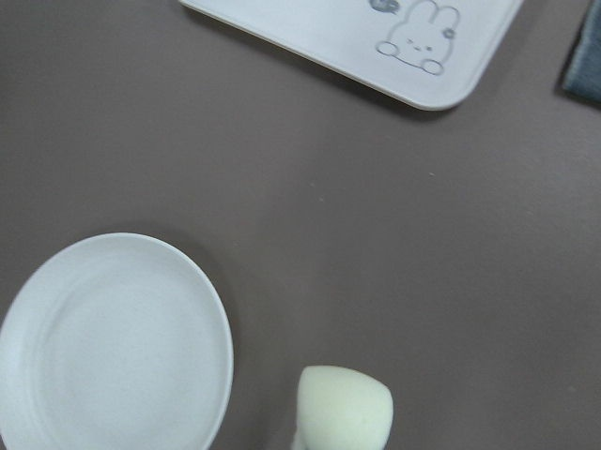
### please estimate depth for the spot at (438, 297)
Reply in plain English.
Close to 0.320 metres.

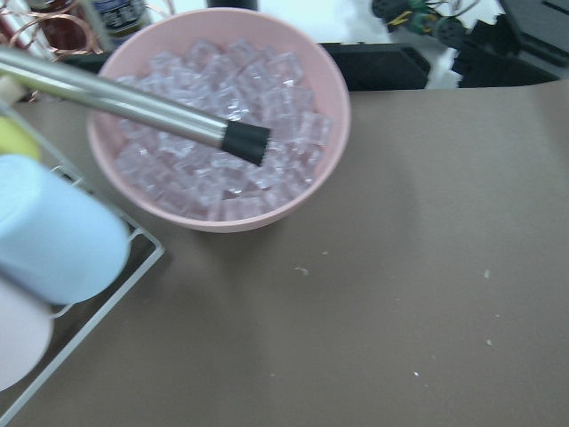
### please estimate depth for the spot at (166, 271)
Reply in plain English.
Close to 0.368 metres.

